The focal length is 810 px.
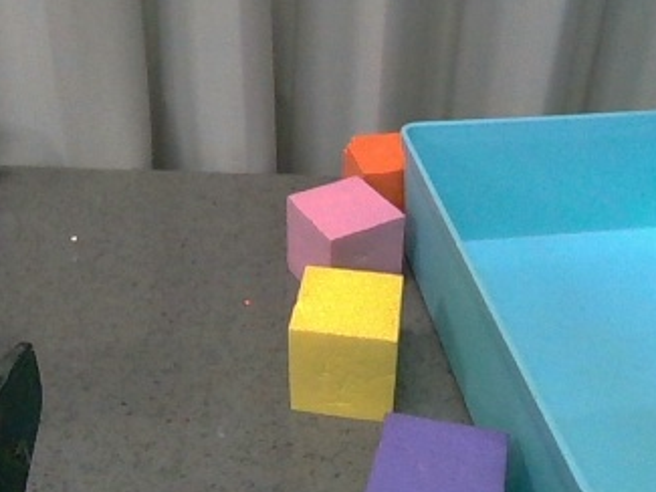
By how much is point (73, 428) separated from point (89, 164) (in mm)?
302

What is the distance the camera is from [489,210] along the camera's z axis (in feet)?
1.956

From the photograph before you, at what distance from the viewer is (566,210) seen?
60.7cm

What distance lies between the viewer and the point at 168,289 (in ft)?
1.817

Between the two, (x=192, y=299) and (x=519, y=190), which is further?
(x=519, y=190)

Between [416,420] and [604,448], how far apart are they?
0.129 meters

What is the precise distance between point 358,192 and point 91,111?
0.835ft

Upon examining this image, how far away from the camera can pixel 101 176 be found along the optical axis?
2.223ft

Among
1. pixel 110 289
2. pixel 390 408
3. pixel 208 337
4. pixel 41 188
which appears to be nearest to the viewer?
pixel 390 408

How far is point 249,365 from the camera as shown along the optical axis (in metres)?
0.493

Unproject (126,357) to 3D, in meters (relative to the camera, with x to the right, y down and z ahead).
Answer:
(-0.125, 0.069, 0.496)

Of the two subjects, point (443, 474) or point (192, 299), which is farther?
point (192, 299)

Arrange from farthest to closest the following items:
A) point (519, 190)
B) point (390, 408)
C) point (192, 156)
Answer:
1. point (192, 156)
2. point (519, 190)
3. point (390, 408)

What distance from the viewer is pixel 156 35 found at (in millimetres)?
654

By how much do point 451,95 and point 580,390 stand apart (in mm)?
328

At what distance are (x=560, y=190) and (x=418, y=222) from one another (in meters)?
0.136

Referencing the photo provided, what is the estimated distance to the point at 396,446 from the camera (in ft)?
1.212

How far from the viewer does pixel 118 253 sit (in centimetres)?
58.7

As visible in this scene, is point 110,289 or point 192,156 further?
point 192,156

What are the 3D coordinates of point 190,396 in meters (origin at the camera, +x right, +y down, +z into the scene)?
(-0.080, 0.087, 0.472)

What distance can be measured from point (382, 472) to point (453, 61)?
44.4 cm

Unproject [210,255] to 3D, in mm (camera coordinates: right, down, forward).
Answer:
(-86, 6, 589)

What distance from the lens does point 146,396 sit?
1.546 feet
